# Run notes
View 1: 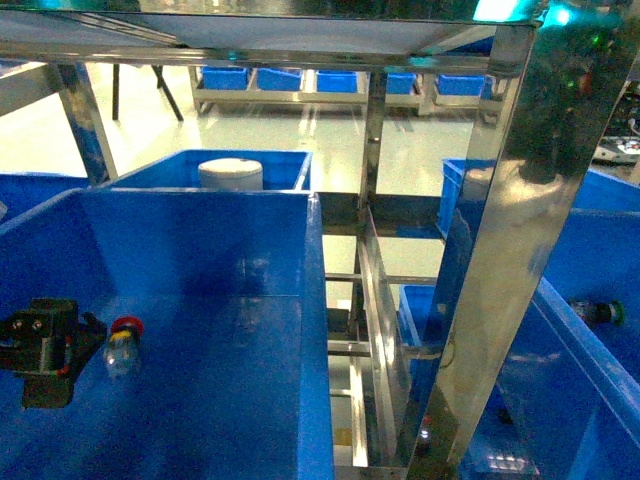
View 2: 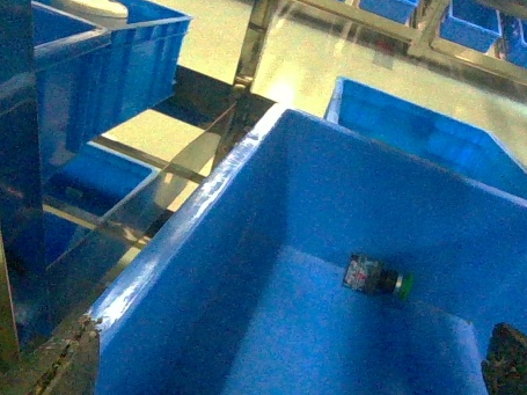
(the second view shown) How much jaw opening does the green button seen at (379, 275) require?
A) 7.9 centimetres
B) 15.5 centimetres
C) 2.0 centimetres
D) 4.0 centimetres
D) 4.0 centimetres
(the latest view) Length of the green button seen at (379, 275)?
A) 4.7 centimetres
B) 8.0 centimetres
B) 8.0 centimetres
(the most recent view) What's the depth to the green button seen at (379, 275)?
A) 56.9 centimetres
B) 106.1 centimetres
A) 56.9 centimetres
